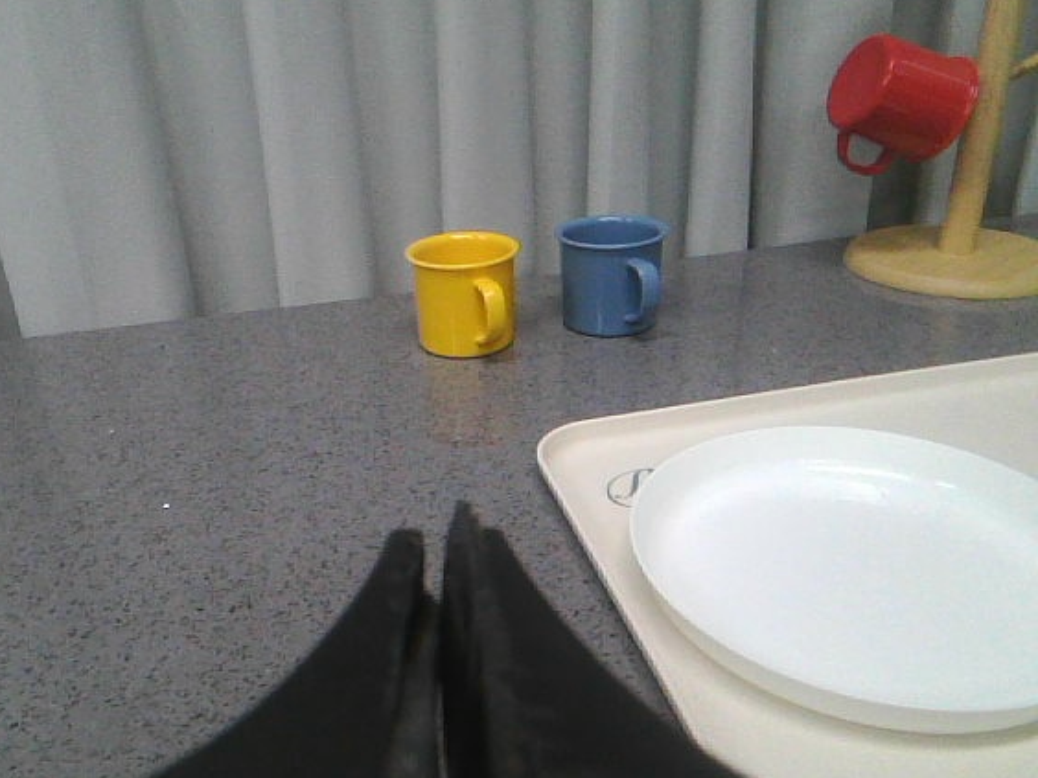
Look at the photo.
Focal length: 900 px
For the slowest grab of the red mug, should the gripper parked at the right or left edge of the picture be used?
left
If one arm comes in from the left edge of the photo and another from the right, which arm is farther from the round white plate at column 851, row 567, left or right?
left
